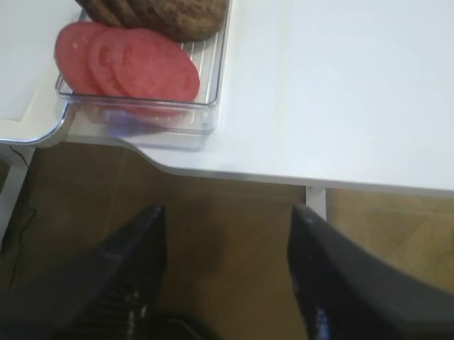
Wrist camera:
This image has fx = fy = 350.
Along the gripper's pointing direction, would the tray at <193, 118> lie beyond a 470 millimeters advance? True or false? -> false
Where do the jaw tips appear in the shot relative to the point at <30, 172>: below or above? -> below
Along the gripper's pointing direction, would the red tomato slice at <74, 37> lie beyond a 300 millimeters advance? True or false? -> false
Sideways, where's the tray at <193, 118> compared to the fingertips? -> left: 31 millimeters
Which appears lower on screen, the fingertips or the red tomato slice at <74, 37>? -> the fingertips
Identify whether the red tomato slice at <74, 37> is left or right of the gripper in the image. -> left
